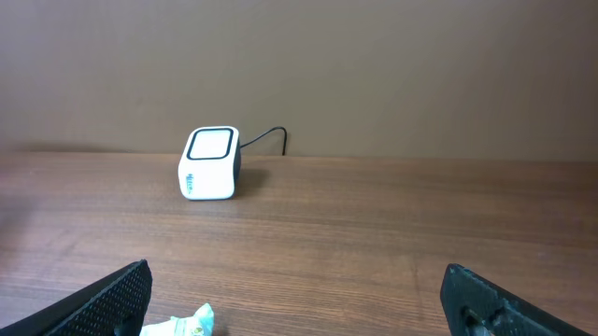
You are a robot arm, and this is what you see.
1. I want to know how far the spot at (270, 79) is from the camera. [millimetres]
583mm.
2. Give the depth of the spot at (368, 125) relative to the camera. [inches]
23.3in.
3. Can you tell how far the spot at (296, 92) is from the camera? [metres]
0.586m.
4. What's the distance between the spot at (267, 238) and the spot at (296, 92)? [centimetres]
30.4cm.
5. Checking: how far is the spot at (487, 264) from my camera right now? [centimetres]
33.8cm.
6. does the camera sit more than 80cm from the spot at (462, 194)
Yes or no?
No.
